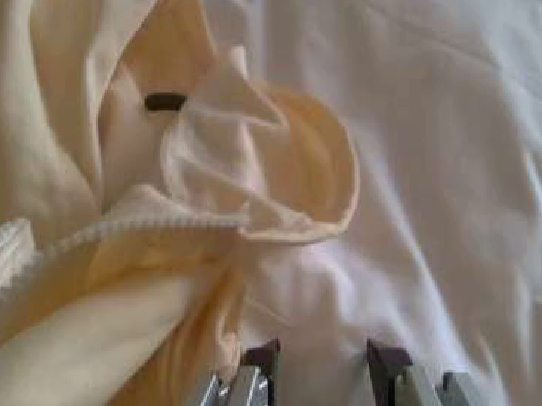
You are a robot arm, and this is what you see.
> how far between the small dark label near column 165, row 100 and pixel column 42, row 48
2.6 inches.
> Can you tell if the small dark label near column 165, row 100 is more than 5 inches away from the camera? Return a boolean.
True
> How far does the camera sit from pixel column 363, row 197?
10.9 inches.
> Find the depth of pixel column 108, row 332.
7.4 inches.
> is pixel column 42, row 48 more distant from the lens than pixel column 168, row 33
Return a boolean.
False
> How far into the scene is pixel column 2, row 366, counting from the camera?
6.7 inches.
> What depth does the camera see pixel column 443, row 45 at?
14.7 inches.
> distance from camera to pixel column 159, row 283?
8.1 inches.
